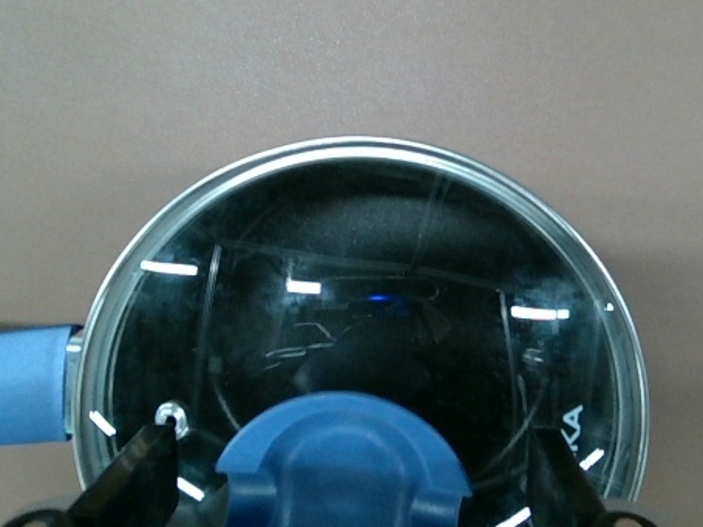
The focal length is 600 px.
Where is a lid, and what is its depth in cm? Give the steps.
Pixel: (382, 268)
Endpoints: (84, 356), (640, 356)
Size in pixels = 640 - 84 = 556 px
Physical size ≈ 16.8 cm
Distance = focal length * physical size / size in pixels = 600 * 16.8 / 556 = 18.1 cm
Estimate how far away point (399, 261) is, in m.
0.185
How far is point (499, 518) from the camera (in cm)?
17.9
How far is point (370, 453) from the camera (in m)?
0.138
